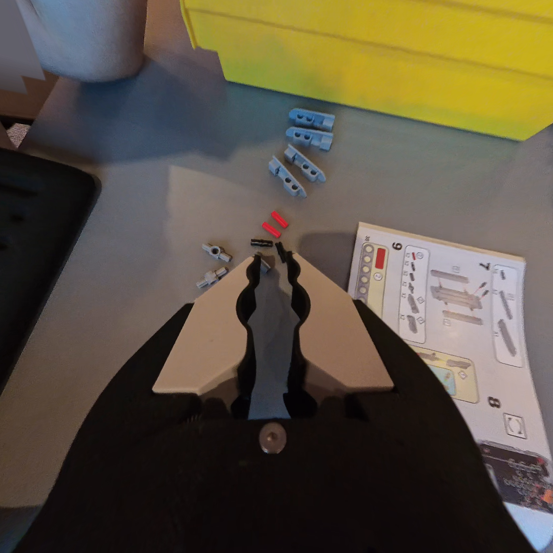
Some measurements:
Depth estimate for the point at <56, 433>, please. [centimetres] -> 14.9 centimetres
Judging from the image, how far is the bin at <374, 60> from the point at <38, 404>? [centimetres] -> 32.5 centimetres
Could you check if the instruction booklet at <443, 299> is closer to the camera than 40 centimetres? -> yes
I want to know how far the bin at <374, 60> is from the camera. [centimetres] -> 16.2 centimetres
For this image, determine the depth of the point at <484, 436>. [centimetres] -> 13.5 centimetres
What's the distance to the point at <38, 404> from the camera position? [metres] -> 0.152 metres
